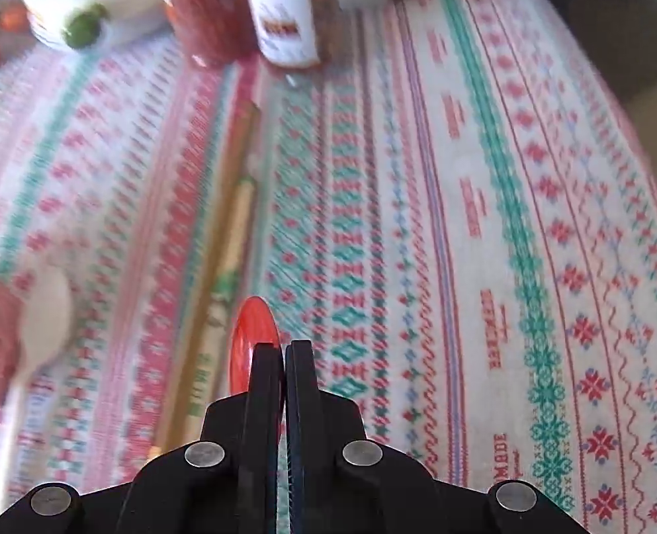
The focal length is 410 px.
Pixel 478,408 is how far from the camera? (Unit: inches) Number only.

8.2

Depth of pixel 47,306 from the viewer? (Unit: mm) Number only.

237

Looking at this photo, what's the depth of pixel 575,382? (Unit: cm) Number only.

20.9

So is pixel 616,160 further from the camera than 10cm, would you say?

Yes

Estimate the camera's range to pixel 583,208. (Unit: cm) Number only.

25.6

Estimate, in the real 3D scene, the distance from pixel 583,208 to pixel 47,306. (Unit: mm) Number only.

311

